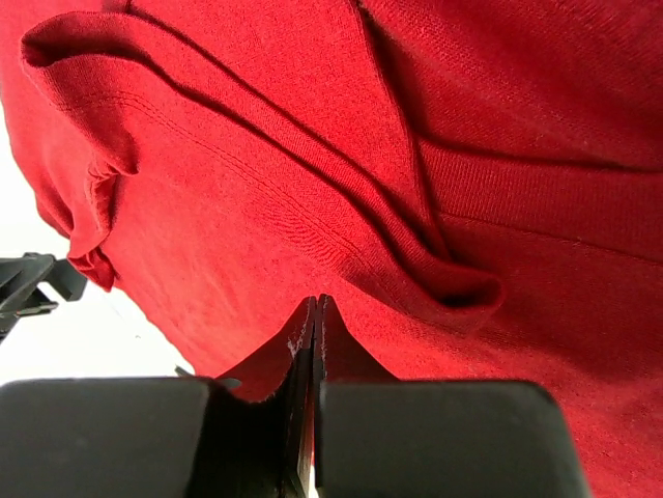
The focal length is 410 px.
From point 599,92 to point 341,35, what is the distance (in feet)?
0.182

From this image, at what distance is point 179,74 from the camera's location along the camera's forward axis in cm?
14.3

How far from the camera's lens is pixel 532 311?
0.113 meters

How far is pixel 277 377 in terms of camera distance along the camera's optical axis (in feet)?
0.259

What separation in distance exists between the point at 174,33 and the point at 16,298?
0.487 meters

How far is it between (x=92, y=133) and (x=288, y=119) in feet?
0.340

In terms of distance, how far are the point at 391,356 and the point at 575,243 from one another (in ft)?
0.337

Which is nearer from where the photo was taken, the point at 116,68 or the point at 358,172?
the point at 358,172

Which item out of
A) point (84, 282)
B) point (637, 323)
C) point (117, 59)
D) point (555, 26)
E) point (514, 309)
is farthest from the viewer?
point (84, 282)

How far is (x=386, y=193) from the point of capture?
0.384 feet

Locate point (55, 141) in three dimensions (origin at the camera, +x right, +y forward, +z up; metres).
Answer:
(-0.215, 0.313, 0.085)

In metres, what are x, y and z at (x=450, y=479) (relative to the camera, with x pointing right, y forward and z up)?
(0.008, 0.029, -0.016)

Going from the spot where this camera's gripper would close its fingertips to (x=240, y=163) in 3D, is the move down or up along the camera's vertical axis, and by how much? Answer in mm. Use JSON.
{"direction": "up", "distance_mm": 52}

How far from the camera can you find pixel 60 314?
0.783 metres

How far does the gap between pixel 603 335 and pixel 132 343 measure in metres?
0.945

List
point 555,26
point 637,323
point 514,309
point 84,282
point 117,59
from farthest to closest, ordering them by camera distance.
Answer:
point 84,282
point 117,59
point 514,309
point 637,323
point 555,26

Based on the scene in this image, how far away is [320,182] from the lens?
0.429 feet

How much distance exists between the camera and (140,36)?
5.46 inches

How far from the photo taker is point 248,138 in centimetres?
14.0

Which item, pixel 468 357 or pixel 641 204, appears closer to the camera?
pixel 641 204

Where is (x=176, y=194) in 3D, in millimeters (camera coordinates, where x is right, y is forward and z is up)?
(-90, 234, 33)

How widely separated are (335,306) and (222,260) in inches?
5.12

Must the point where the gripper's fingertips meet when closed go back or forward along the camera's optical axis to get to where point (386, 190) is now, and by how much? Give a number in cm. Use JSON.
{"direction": "back", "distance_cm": 3.3}

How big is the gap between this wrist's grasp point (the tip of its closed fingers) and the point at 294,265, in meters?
0.044

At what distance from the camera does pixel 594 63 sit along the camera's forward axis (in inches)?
2.74

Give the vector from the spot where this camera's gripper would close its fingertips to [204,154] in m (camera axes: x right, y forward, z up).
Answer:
(-0.045, 0.011, 0.058)

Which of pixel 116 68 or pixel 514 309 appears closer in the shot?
pixel 514 309
